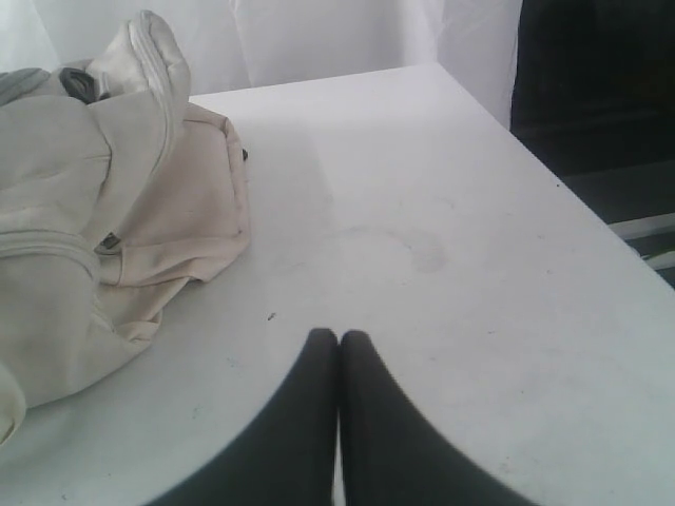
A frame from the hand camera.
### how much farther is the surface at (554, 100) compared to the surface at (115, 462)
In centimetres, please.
Approximately 185.0 cm

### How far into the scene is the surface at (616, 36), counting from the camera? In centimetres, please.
Approximately 200.0 cm

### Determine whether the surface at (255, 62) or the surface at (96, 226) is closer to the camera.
The surface at (96, 226)

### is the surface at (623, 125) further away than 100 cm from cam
Yes

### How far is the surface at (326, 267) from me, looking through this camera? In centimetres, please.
Approximately 38.8 cm

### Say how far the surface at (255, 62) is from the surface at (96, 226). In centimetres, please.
Approximately 51.3 cm

